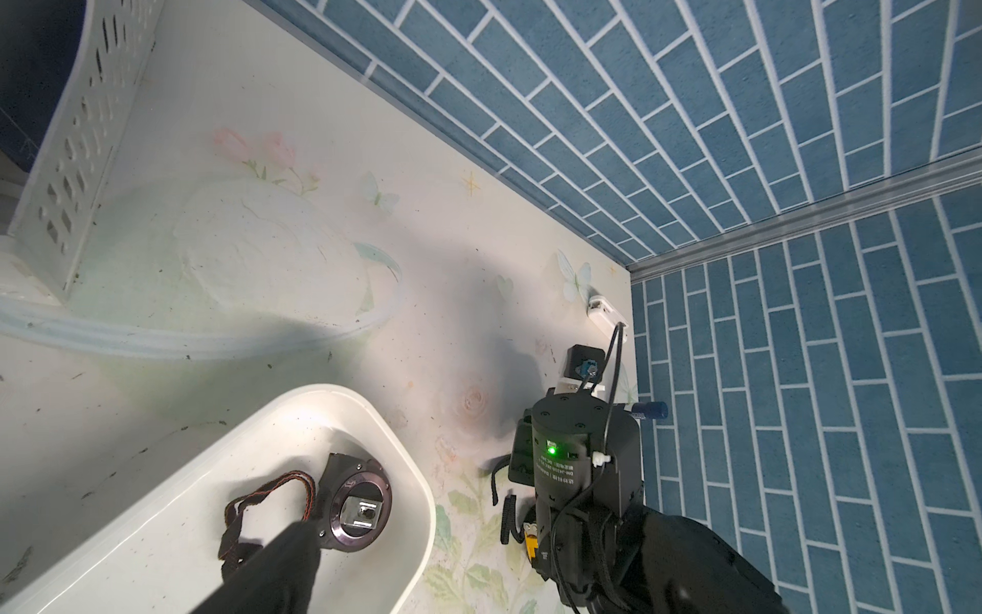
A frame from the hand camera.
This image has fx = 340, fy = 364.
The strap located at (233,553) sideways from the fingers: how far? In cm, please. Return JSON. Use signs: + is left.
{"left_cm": 16.6}
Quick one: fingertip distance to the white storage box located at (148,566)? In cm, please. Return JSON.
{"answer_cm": 25.3}
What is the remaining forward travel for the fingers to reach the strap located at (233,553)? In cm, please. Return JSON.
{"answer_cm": 8.1}
